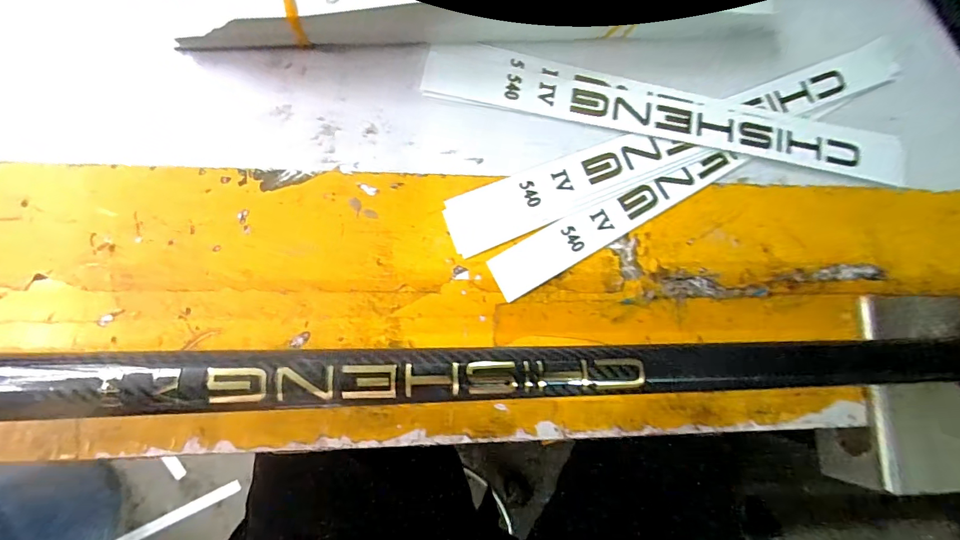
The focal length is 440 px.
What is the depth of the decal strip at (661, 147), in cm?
20.1
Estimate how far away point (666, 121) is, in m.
0.20
